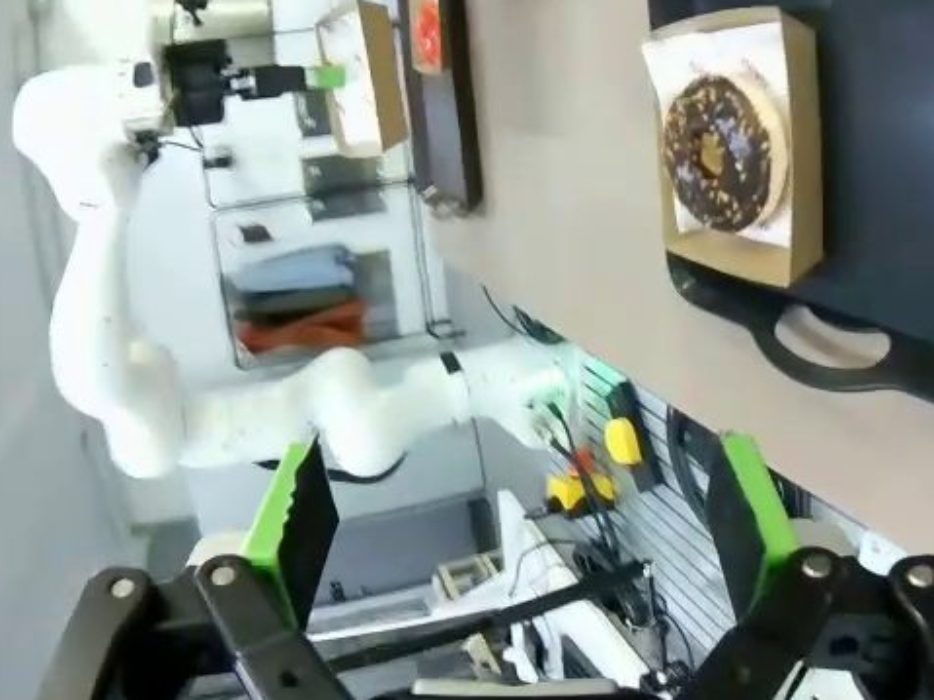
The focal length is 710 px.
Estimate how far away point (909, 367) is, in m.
0.30
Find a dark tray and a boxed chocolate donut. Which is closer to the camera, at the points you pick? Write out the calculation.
Dark tray: pixel (443, 96), depth: about 98.8 cm
Boxed chocolate donut: pixel (732, 75), depth: about 36.3 cm
Comparison: 36.3 < 98.8
Closer to the camera: boxed chocolate donut
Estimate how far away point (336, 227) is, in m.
4.26
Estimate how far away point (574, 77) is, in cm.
62.0
